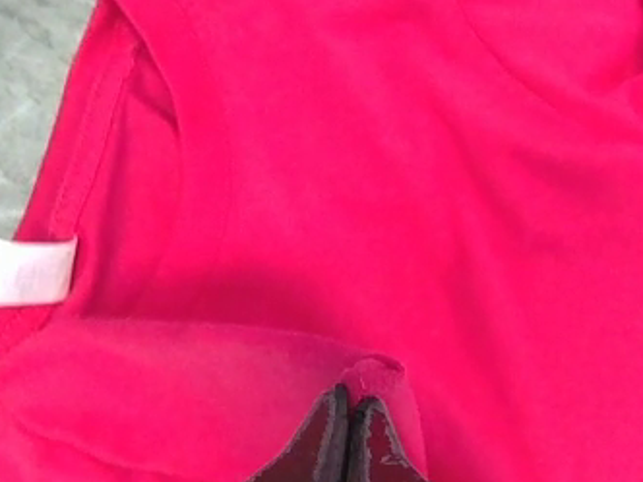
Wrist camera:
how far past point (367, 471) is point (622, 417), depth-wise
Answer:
22.0 cm
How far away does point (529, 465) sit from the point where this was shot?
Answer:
31.1 cm
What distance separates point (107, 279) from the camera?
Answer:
28.4 cm
